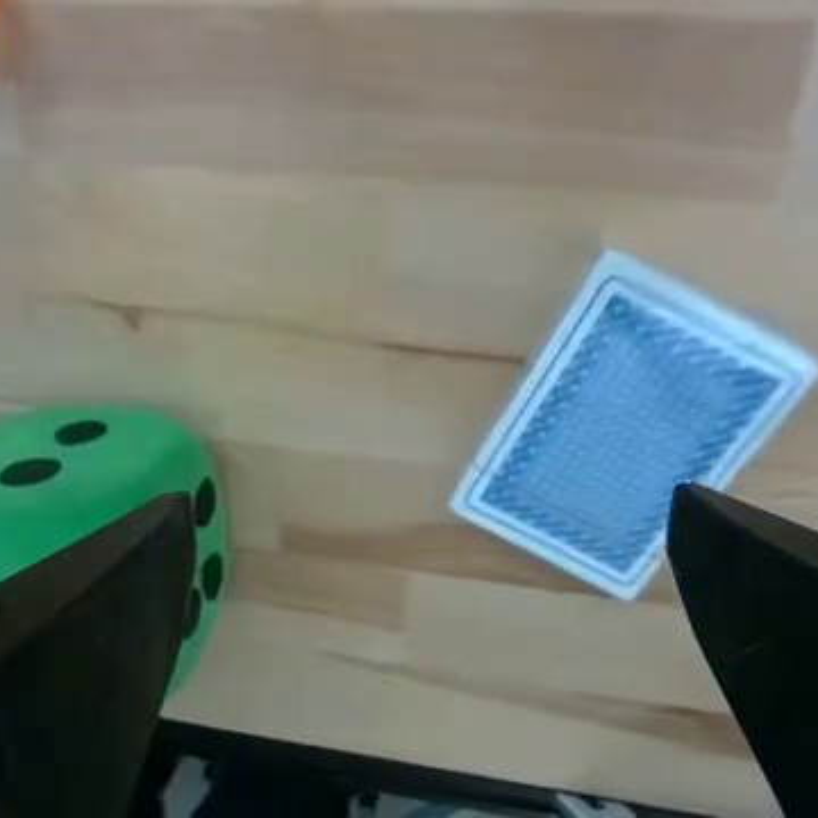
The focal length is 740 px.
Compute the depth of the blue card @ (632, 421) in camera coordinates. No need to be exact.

It's about 0.21 m away.

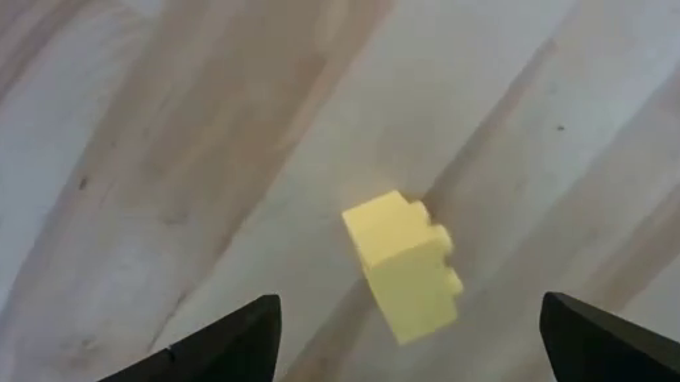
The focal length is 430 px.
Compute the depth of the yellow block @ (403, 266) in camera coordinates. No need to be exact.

It's about 0.11 m away.

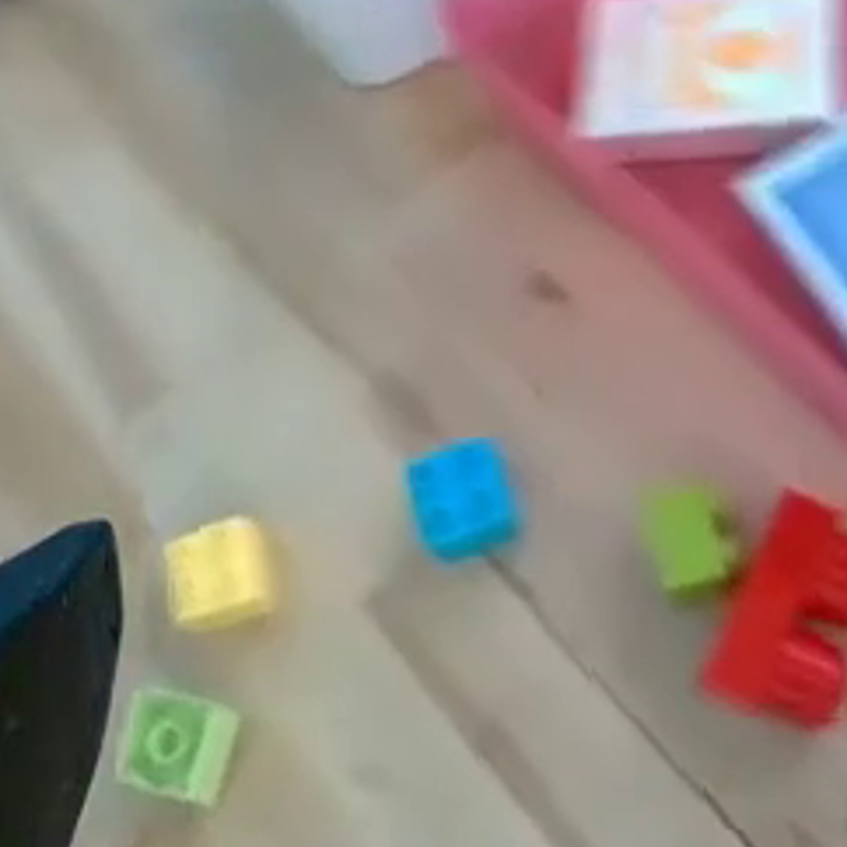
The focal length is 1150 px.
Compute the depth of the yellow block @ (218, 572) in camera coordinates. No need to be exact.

It's about 0.40 m away.

